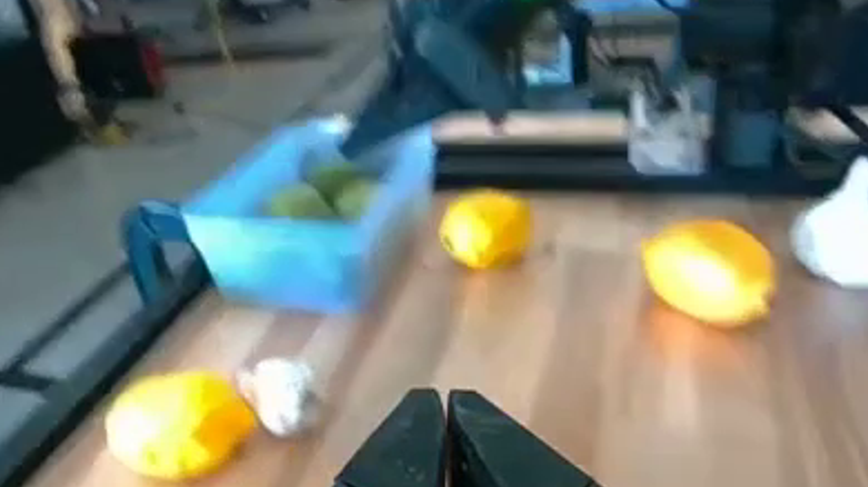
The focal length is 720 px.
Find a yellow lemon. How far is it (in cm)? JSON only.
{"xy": [183, 419], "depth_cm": 34.2}
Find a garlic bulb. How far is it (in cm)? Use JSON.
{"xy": [851, 247], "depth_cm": 41.7}
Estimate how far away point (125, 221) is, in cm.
55.5
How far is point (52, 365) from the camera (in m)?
2.020
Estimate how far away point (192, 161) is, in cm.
328.0
